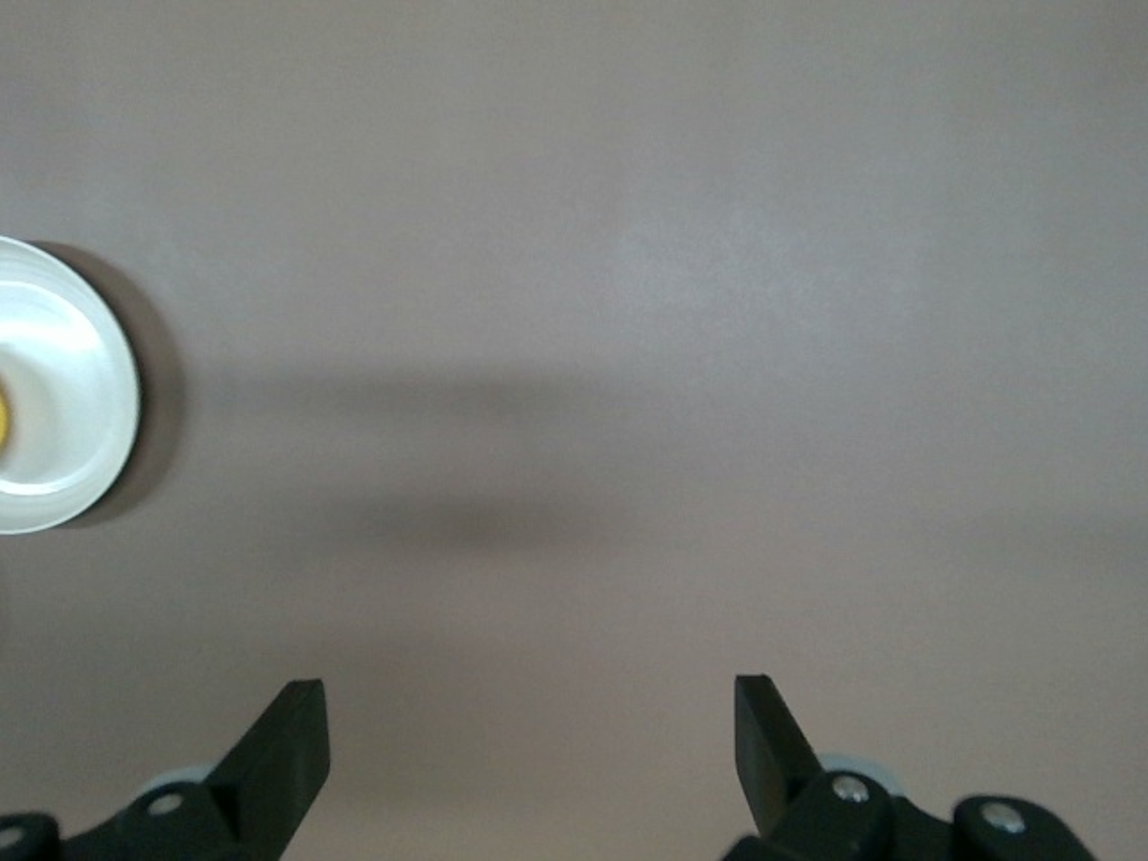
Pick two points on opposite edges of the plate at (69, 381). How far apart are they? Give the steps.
Physical span ≈ 16.7 cm
Edges: (69, 268), (69, 519)
Span in pixels = 519 - 268 = 251 px
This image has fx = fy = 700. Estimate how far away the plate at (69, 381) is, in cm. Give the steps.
Depth = focal length × physical span / span in pixels = 700 × 16.7 / 251 = 46.6 cm
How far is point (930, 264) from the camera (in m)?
0.439
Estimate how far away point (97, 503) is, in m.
0.484
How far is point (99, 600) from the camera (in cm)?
49.4
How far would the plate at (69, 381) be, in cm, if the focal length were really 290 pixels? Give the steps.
Depth = focal length × physical span / span in pixels = 290 × 16.7 / 251 = 19.3 cm
